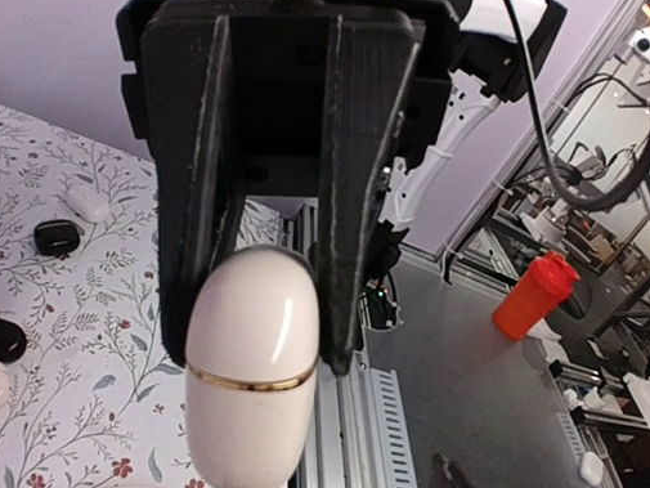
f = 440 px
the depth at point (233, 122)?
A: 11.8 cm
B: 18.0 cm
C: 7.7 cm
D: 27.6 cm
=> A
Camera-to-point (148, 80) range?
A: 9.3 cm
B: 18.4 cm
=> A
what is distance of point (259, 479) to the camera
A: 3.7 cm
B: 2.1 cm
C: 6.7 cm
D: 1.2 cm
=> C
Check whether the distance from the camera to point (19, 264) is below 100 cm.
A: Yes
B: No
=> A
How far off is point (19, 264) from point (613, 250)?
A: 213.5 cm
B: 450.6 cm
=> B
